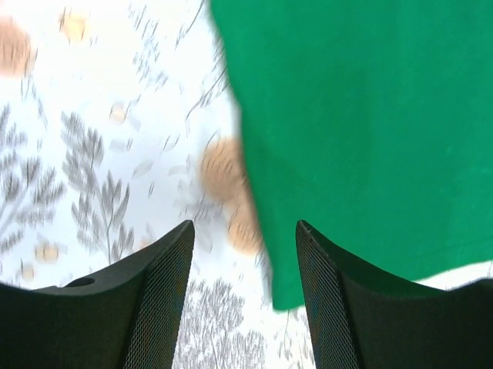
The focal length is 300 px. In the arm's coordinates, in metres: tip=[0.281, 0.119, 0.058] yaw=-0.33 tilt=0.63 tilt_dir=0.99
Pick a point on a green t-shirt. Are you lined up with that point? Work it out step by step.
Green t-shirt: pixel (365, 96)
Where the gripper would land, going straight down: (231, 198)
Offset right in the image ≈ 0.084 m
Offset up in the image ≈ 0.064 m
Image right, in the arm's axes = (cos(yaw), sin(yaw)) = (cos(-0.33), sin(-0.33)) = (0.946, -0.324)
Image up, in the arm's axes = (-sin(yaw), cos(yaw)) = (0.324, 0.946)
Move = offset right × image right + offset up × image up = 0.084 × (0.946, -0.324) + 0.064 × (0.324, 0.946) = (0.100, 0.033) m
Goal = tip + move = (0.281, 0.119) + (0.100, 0.033) = (0.381, 0.152) m
Distance to move = √(0.100² + 0.033²) = 0.105 m
Lined up (within 0.02 m)? 0.105 ≥ 0.02, so no
